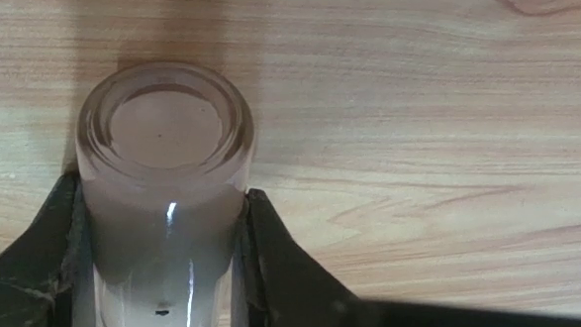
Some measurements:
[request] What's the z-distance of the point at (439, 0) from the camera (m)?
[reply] 0.127
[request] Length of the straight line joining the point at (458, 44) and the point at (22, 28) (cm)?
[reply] 8.7
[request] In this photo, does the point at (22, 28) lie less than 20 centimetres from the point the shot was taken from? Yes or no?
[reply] Yes
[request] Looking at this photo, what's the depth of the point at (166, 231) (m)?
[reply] 0.116
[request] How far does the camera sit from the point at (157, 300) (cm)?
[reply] 13.3
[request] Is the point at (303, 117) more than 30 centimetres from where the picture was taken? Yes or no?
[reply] No
